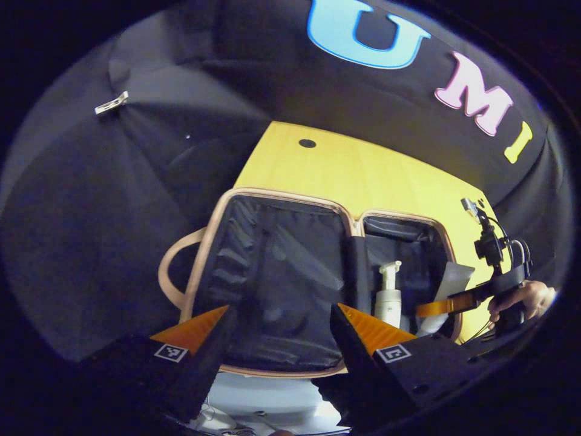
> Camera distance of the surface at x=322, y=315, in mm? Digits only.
245
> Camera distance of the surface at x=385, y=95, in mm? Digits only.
318
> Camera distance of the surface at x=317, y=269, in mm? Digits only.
286
